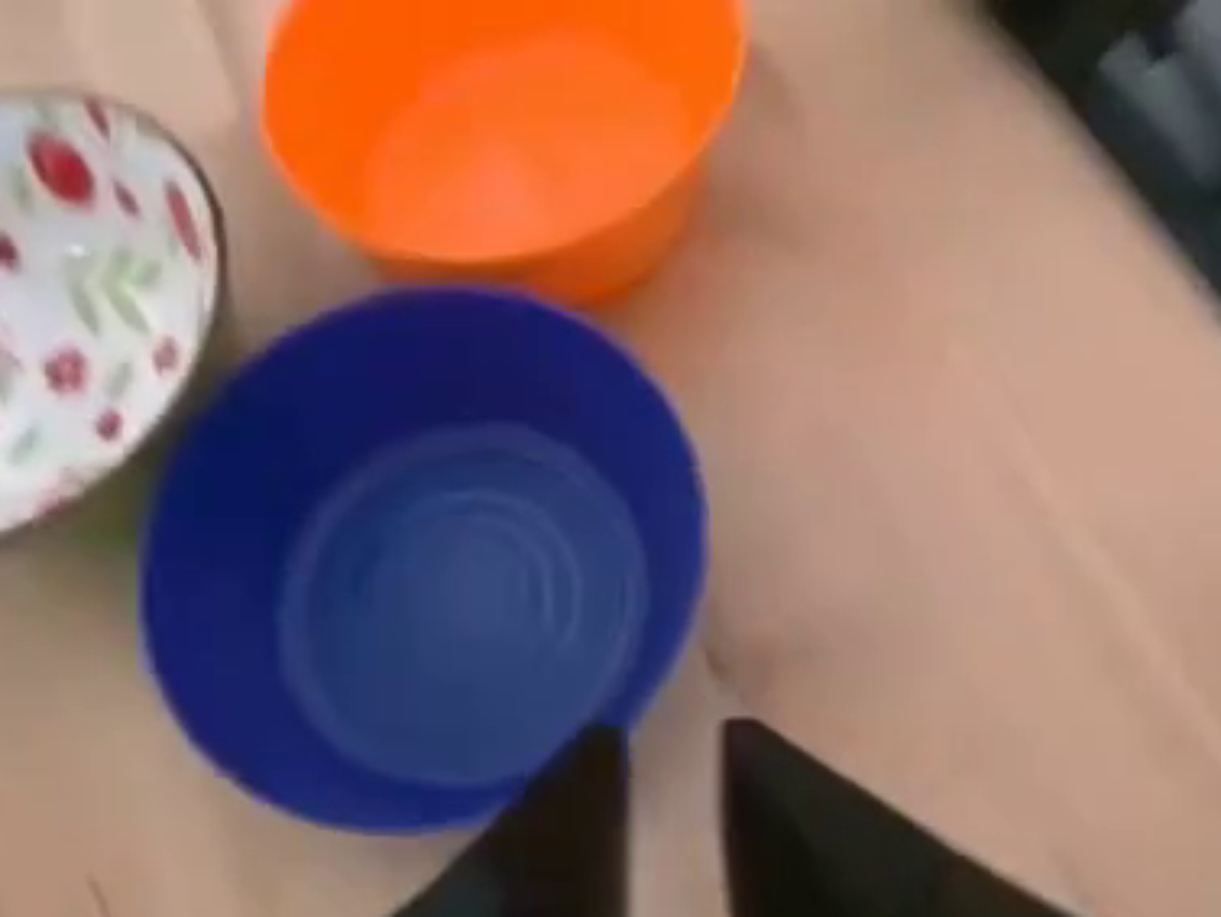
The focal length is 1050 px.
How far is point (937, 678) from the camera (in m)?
0.242
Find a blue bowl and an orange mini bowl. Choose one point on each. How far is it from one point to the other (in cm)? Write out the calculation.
Blue bowl: pixel (429, 533), depth ≈ 26.1 cm
Orange mini bowl: pixel (493, 127), depth ≈ 30.3 cm
Gap across the image ≈ 12.0 cm
Depth gap = 30.3 - 26.1 = 4.2 cm
Distance = √(gap across the image² + depth gap²) = √(12.0² + 4.2²) = 12.7 cm
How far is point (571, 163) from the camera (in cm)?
29.6
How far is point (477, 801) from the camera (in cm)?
23.5
